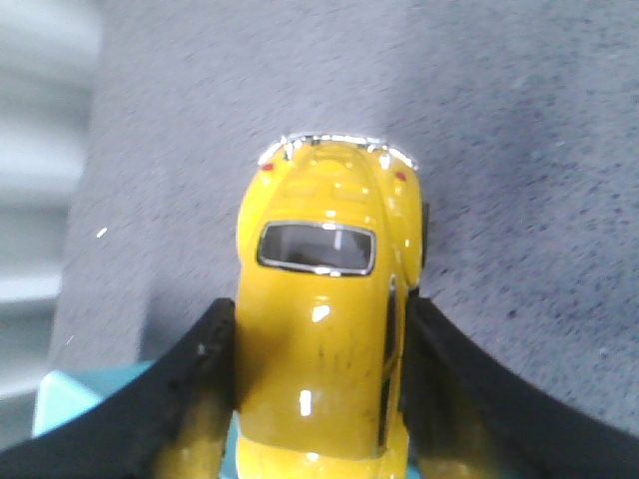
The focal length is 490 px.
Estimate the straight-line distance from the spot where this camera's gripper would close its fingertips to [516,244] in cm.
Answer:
16.0

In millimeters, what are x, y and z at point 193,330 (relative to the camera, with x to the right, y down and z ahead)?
(-24, 21, 95)

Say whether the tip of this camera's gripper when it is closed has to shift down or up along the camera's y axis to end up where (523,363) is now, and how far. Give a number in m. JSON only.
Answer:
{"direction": "down", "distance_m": 0.036}

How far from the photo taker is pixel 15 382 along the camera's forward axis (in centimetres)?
44.9

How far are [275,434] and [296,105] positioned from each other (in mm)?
246

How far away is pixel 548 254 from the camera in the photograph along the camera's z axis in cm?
23.4

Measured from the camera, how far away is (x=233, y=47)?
1.129ft

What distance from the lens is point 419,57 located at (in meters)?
0.273

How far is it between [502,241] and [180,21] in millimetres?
282

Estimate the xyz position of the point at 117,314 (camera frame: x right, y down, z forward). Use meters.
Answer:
(-0.163, 0.076, 0.398)

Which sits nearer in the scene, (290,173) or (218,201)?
(290,173)

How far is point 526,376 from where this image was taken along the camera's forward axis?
0.238m

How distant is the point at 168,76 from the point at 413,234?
31.3 cm

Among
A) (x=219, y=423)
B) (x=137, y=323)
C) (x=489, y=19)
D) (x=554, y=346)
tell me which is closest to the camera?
(x=219, y=423)

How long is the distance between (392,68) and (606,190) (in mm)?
127

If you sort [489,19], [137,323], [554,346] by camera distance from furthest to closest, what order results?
1. [137,323]
2. [489,19]
3. [554,346]

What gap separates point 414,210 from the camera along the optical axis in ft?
0.396

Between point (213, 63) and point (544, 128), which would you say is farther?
point (213, 63)

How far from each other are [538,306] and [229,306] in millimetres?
180

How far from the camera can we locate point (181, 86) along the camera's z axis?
1.213 feet

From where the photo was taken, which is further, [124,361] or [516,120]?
[124,361]

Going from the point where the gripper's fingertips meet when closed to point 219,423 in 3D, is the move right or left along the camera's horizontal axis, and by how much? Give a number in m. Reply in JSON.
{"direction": "left", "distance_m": 0.017}

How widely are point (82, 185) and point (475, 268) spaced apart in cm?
34.0

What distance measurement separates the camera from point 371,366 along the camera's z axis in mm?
98

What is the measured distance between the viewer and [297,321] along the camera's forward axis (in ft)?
0.321

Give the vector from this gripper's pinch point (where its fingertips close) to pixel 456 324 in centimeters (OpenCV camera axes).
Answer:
(7.1, 2.1, 14.0)

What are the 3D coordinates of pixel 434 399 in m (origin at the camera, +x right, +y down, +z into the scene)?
(0.020, 0.031, 0.086)
